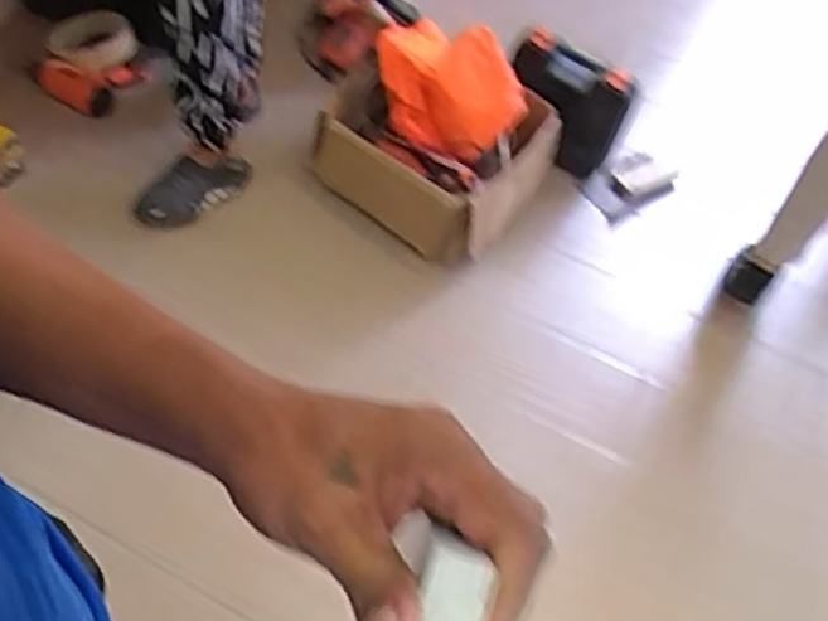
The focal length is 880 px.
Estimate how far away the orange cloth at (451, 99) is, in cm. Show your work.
Opposite edges: (384, 90), (524, 90)
True size ≈ 28.6 cm
Apparent size = 524 − 384 = 140 px
Depth = focal length × true size / apparent size = 880 × 28.6 / 140 = 179.8 cm
